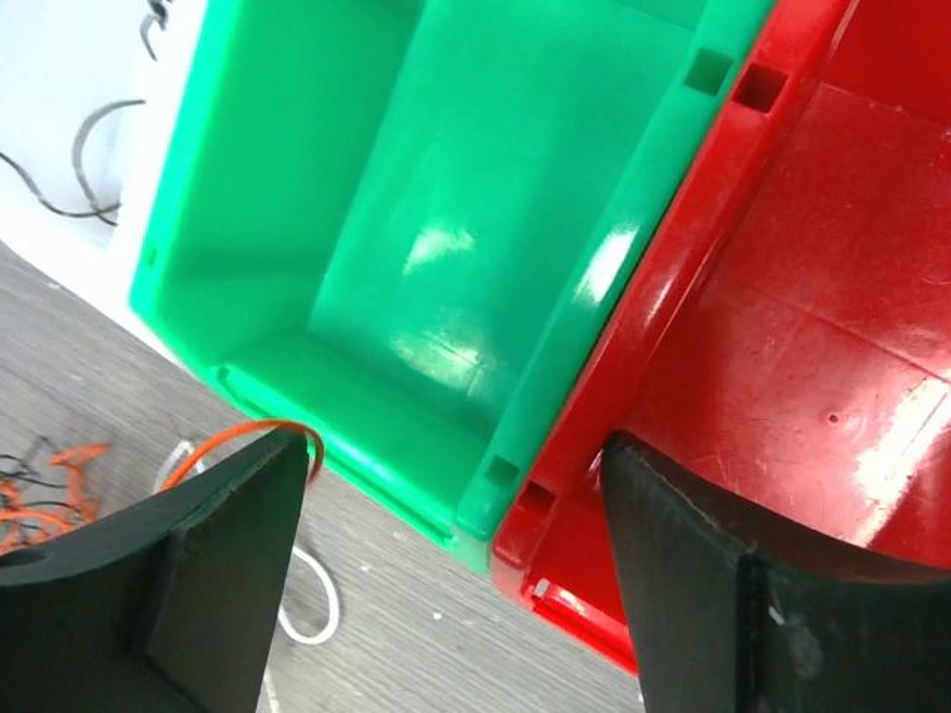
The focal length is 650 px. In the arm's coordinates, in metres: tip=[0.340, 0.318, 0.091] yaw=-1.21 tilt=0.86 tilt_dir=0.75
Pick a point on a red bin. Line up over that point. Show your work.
Red bin: pixel (847, 352)
Spot straight below the gripper: (539, 399)
Offset right in the picture ≈ 0.088 m
Offset up in the picture ≈ 0.018 m
Picture right, in the arm's axes = (cos(yaw), sin(yaw)) = (cos(-1.21), sin(-1.21)) = (0.353, -0.936)
Picture up, in the arm's axes = (-sin(yaw), cos(yaw)) = (0.936, 0.353)
Move = offset right × picture right + offset up × picture up = 0.088 × (0.353, -0.936) + 0.018 × (0.936, 0.353) = (0.048, -0.076) m
Goal = tip + move = (0.340, 0.318) + (0.048, -0.076) = (0.388, 0.242) m
Distance to move = √(0.048² + (-0.076)²) = 0.090 m
Lined up before the move (within 0.02 m)? 0.090 ≥ 0.02, so no
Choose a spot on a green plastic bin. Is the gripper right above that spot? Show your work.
Green plastic bin: pixel (431, 149)
Spot straight below the gripper: (539, 399)
Offset right in the picture ≈ -0.037 m
Offset up in the picture ≈ 0.083 m
Picture right, in the arm's axes = (cos(yaw), sin(yaw)) = (cos(-1.21), sin(-1.21)) = (0.353, -0.936)
Picture up, in the arm's axes = (-sin(yaw), cos(yaw)) = (0.936, 0.353)
Move = offset right × picture right + offset up × picture up = -0.037 × (0.353, -0.936) + 0.083 × (0.936, 0.353) = (0.065, 0.064) m
Goal = tip + move = (0.340, 0.318) + (0.065, 0.064) = (0.405, 0.382) m
Distance to move = √(0.065² + 0.064²) = 0.091 m
Lined up (within 0.02 m)? 0.091 ≥ 0.02, so no
